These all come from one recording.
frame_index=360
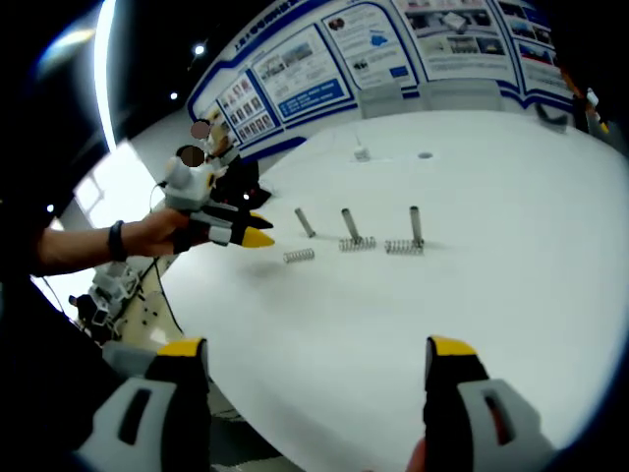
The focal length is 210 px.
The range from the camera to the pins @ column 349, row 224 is 28.6 cm.
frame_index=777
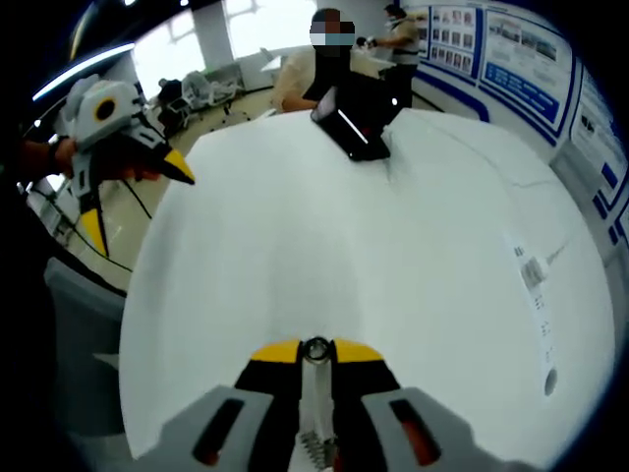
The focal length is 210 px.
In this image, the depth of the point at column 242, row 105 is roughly 267.9 cm.
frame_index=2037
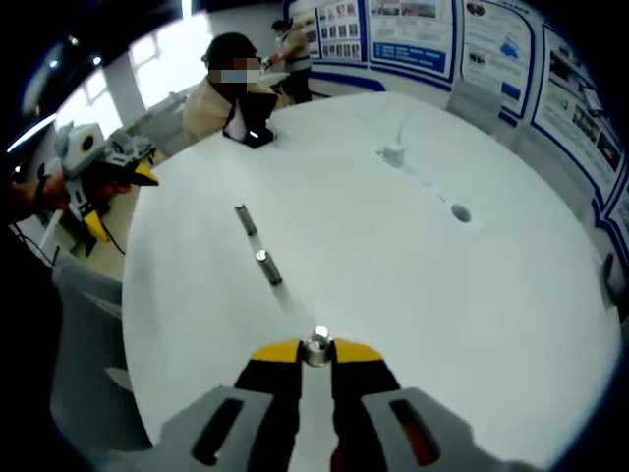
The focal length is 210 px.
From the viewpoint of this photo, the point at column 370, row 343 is 19.2 cm away.
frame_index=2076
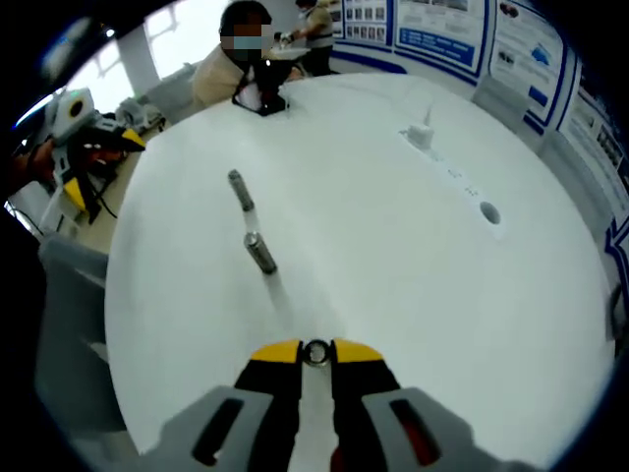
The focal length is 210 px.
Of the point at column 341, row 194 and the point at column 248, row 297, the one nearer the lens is the point at column 248, row 297.
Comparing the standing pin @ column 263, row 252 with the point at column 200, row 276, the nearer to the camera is the standing pin @ column 263, row 252.
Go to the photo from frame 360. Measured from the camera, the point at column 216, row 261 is 45.7 cm away.
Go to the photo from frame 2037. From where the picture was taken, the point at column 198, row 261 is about 27.1 cm away.
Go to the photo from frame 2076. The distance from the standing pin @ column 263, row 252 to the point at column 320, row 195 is 11.7 cm.
